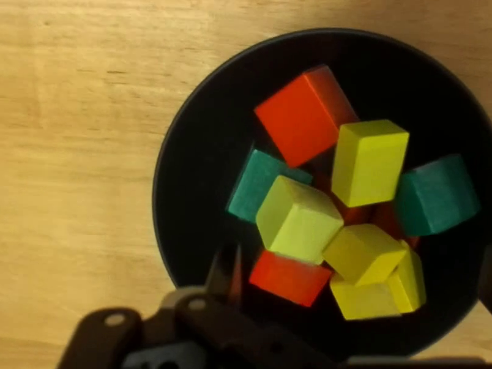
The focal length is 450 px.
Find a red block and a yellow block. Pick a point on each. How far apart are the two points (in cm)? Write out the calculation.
Red block: pixel (303, 115), depth: about 22.1 cm
Yellow block: pixel (363, 253), depth: about 21.7 cm
Gap in the image plane: about 7.3 cm
Depth gap = 22.1 - 21.7 = 0.4 cm
Distance = sqrt(gap in the image plane^2 + depth gap^2) = sqrt(7.3^2 + 0.4^2) = 7.3 cm
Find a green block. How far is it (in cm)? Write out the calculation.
Position in the image: (436, 201)
Opposite edges: (396, 213), (471, 183)
Size in pixels = sqrt((471 - 396)^2 + (213 - 183)^2) = 81 px
True size: about 3.9 cm
Distance from the camera = focal length * true size / size in pixels = 450 * 3.9 / 81 = 21.7 cm
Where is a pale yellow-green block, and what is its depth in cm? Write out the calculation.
Position in the image: (371, 141)
Opposite edges: (362, 205), (376, 120)
Size in pixels = sqrt((376 - 362)^2 + (205 - 120)^2) = 86 px
True size: about 4.1 cm
Distance from the camera = focal length * true size / size in pixels = 450 * 4.1 / 86 = 21.5 cm
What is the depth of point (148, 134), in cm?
27.9
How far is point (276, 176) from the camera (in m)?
0.24
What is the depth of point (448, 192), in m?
0.22
